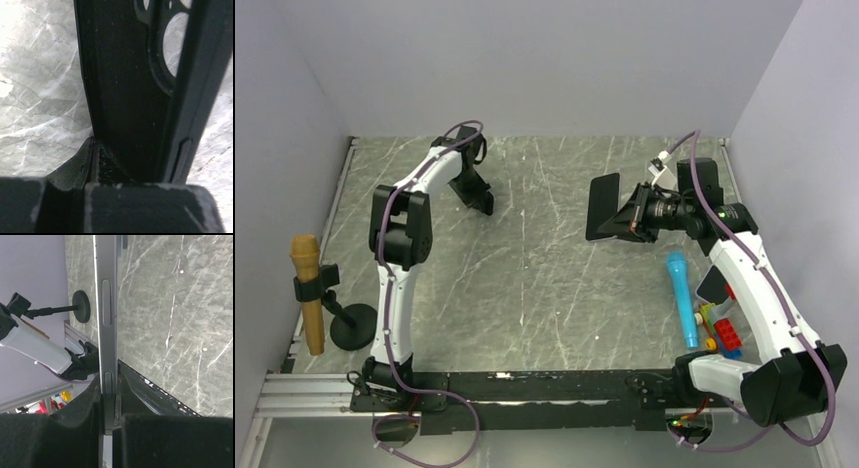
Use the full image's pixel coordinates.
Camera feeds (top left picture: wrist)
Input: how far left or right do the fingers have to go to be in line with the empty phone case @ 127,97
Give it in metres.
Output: 0.017 m to the right
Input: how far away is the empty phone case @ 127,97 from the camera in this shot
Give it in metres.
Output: 0.101 m
